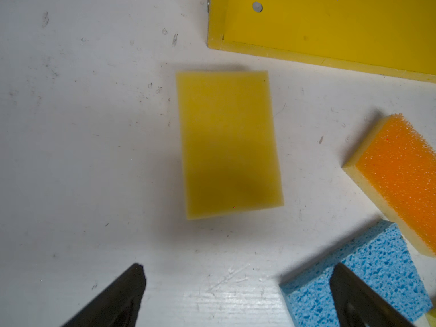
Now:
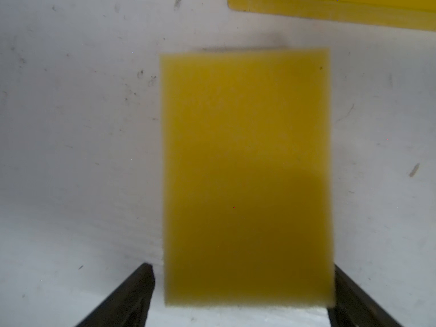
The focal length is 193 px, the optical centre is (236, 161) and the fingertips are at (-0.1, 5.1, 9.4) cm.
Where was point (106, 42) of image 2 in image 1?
[124, 63]
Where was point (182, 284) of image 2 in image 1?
[197, 206]
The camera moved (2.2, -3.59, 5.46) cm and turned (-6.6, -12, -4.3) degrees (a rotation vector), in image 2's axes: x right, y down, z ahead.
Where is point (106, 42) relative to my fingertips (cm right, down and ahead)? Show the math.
Same point in image 1: (124, 63)
Lens distortion: small
With the camera's turn undone = (124, 63) rotated by (6.6, 12, 4.3) degrees = (175, 37)
Disparity in x = 175 - 106 = 69 px
Pixels from centre = 175 - 236 = -61 px
Depth = (focal length * move right - pixels from centre * move ahead) / disparity = (193 * 2.2 - (-61) * 5.46) / 69 = (424.6 - (-333.06)) / 69 = 757.66 / 69 = 11.0 cm
Right of the camera: about -7.4 cm
Down from the camera: about -6.4 cm
From the fingertips = (right, down, depth) - fingertips = (-7.4, -6.4, 11.0) - (-0.1, 5.1, 9.4) = (-7.3, -11.5, 1.6) cm
Between the fingers? no
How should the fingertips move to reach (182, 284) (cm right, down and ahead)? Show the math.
Same point in image 1: (197, 206)
Lens distortion: small
With the camera's turn undone = (197, 206) rotated by (6.6, 12, 4.3) degrees = (236, 181)
Disparity in y = 181 - 284 = -103 px
Pixels from centre = 181 - 161 = 20 px
Depth = (focal length * move down - pixels from centre * move ahead) / disparity = (193 * (-3.59) - 20 * 5.46) / (-103) = (-692.87 - 109.2) / (-103) = -802.07 / (-103) = 7.8 cm
Right of the camera: about -2.2 cm
Down from the camera: about 4.6 cm
From the fingertips = (right, down, depth) - fingertips = (-2.2, 4.6, 7.8) - (-0.1, 5.1, 9.4) = (-2.1, -0.5, -1.6) cm
Between the fingers? maybe
